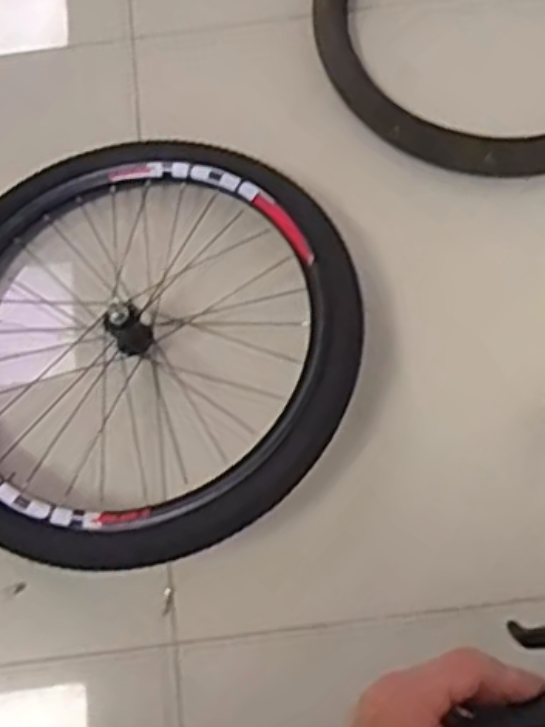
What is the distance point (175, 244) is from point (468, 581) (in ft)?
1.73

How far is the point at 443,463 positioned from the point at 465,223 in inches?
11.24

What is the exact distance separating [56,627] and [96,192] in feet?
1.76

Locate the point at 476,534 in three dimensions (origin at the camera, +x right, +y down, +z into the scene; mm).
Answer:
(234, 195, 1034)

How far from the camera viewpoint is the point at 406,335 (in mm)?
1019

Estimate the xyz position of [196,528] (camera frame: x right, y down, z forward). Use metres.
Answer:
(-0.078, 0.168, 0.924)

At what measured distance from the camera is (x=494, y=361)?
102.8 centimetres

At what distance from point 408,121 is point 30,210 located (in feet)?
1.68

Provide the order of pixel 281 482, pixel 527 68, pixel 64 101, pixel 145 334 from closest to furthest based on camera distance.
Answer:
1. pixel 281 482
2. pixel 145 334
3. pixel 527 68
4. pixel 64 101

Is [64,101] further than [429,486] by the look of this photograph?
Yes

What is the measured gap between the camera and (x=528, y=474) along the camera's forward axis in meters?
1.03

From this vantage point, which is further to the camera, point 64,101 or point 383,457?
point 64,101

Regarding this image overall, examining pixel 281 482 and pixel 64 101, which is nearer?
pixel 281 482

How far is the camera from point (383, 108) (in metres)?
1.14

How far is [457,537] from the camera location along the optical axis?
1.03 meters

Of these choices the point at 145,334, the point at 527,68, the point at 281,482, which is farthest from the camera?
the point at 527,68

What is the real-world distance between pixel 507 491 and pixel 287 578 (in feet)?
0.89

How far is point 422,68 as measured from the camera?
1.15m

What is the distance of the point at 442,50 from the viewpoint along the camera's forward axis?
116.4cm

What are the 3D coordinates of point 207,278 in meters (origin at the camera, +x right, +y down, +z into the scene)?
(-0.079, -0.104, 1.071)

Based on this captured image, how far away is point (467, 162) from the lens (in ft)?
3.61

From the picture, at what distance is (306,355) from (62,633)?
0.41 metres

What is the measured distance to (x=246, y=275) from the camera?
105.5 cm
